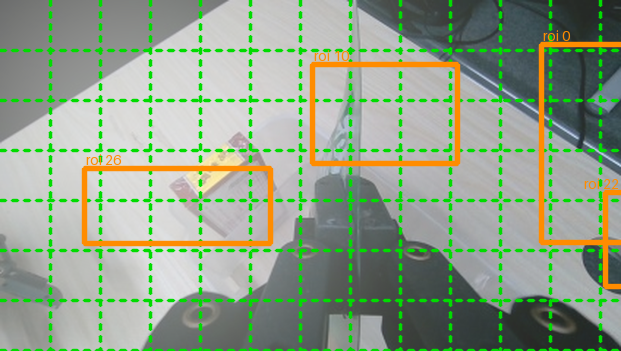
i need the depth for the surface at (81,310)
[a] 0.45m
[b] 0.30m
b
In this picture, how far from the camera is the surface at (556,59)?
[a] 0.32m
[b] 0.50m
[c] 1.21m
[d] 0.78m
c
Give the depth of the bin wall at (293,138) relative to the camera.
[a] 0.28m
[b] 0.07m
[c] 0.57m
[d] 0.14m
a
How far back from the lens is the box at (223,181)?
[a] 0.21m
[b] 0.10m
a
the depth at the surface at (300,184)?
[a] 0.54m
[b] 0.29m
b
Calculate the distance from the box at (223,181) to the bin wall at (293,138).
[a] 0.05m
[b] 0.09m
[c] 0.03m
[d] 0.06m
b
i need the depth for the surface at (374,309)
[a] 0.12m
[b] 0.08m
b
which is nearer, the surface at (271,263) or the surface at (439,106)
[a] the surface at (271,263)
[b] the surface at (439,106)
a
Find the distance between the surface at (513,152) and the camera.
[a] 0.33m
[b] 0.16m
a
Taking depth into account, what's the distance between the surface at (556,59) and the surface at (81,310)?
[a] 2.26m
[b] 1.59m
b
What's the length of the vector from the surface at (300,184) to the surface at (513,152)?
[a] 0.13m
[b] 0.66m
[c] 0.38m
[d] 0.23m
d
